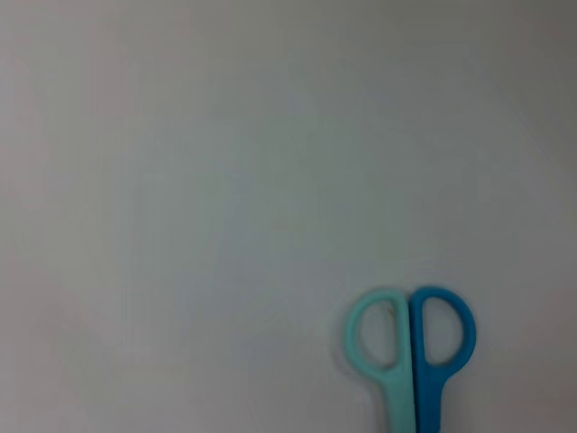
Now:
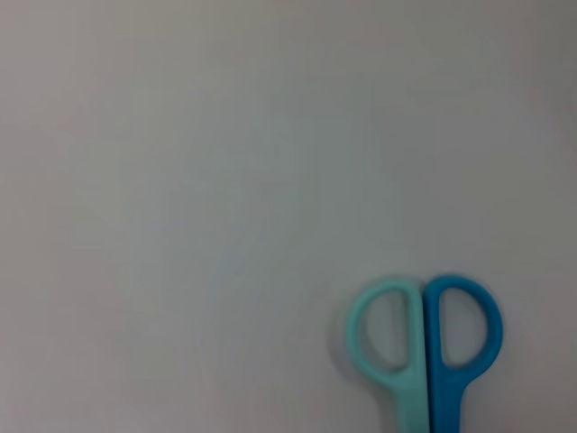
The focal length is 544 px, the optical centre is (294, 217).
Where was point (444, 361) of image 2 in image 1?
[427, 359]
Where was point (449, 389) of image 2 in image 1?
[432, 383]
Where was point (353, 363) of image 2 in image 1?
[350, 362]
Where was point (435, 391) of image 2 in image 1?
[420, 385]
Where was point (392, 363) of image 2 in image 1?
[383, 362]
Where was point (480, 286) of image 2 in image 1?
[457, 295]
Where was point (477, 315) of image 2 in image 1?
[454, 320]
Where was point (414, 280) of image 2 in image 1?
[401, 290]
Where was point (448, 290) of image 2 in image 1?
[430, 298]
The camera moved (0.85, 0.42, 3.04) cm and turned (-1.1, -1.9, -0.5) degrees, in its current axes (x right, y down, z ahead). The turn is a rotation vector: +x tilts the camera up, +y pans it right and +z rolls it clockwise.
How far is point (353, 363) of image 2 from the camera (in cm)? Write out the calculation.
In image 1: (350, 362)
Lens distortion: small
Without the rotation = (350, 362) rotated by (1.1, 1.9, 0.5) degrees = (367, 352)
Parallax in x = 367 - 353 = 14 px
Pixels from centre = 367 - 294 = 73 px
Depth = (focal length · move right - pixels from centre · move ahead) / parallax = (544 · 0.85 - 73 · 3.04) / 14 = (462.4 - 221.92) / 14 = 240.48 / 14 = 17.2 cm
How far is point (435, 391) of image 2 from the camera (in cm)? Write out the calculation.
In image 1: (420, 385)
Lens distortion: small
Without the rotation = (420, 385) rotated by (1.1, 1.9, 0.5) degrees = (437, 376)
Parallax in y = 376 - 391 = -15 px
Pixels from centre = 376 - 217 = 159 px
Depth = (focal length · move down - pixels from centre · move ahead) / parallax = (544 · 0.42 - 159 · 3.04) / (-15) = (228.48 - 483.36) / (-15) = -254.88 / (-15) = 17.0 cm
